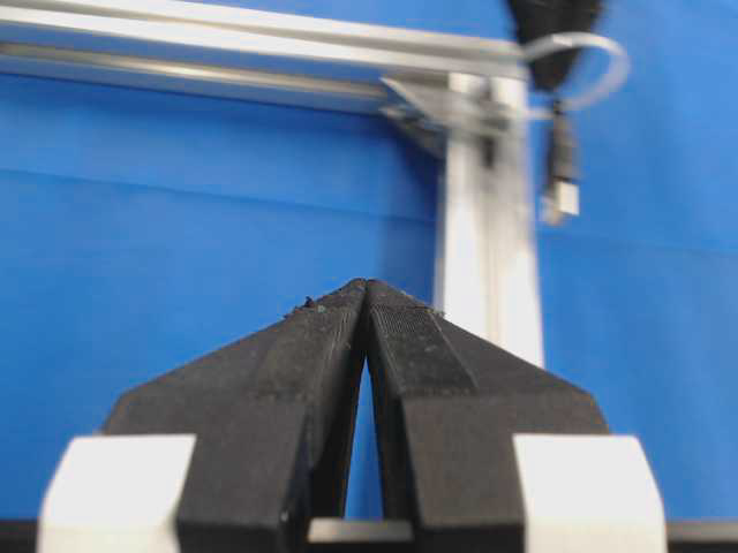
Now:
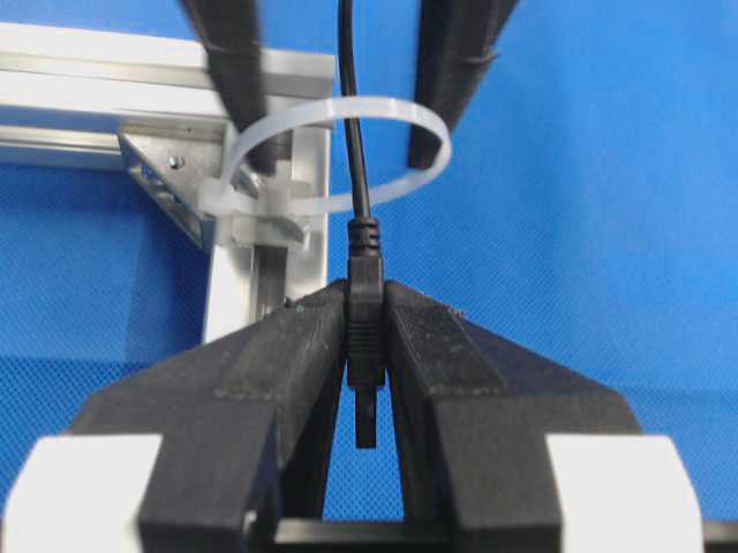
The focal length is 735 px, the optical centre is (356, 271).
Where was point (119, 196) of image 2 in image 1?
[371, 128]
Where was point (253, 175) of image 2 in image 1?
[477, 96]
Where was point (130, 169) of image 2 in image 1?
[384, 109]
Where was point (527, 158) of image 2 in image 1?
[645, 121]
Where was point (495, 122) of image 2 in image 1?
[620, 100]
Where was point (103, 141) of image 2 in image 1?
[366, 90]
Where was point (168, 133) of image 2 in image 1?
[412, 81]
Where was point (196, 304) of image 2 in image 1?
[428, 189]
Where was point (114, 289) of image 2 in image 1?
[375, 178]
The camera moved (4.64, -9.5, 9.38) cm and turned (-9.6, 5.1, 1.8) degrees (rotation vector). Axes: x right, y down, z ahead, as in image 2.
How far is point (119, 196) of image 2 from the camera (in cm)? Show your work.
Same point in image 1: (371, 128)
Lens distortion: small
Without the rotation = (371, 128) rotated by (9.6, -5.1, -1.8) degrees = (298, -5)
Shift in y = -5 − 196 = -201 px
Pixels from centre = -5 − 271 = -276 px
Depth = (focal length × move down − pixels from centre × move ahead) ÷ shift = (735 × (-9.5) − (-276) × 9.38) ÷ (-201) = (-6982.5 − (-2588.88)) ÷ (-201) = -4393.62 ÷ (-201) = 21.9 cm
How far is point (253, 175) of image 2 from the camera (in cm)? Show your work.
Same point in image 1: (477, 96)
Lens distortion: small
Without the rotation = (477, 96) rotated by (9.6, -5.1, -1.8) degrees = (408, -41)
Shift in y = -41 − 175 = -216 px
Pixels from centre = -41 − 271 = -312 px
Depth = (focal length × move down − pixels from centre × move ahead) ÷ shift = (735 × (-9.5) − (-312) × 9.38) ÷ (-216) = (-6982.5 − (-2926.56)) ÷ (-216) = -4055.94 ÷ (-216) = 18.8 cm
